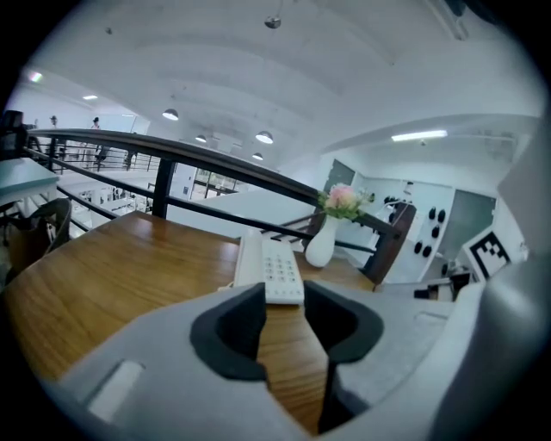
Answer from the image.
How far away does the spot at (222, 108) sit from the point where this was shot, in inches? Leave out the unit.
137.0

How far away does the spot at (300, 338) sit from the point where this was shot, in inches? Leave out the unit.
7.8

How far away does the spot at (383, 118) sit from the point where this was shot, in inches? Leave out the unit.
46.1

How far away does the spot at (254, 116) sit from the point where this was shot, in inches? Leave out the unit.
149.0

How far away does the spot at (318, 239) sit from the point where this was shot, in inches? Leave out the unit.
19.5

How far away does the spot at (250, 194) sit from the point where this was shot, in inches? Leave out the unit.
81.9

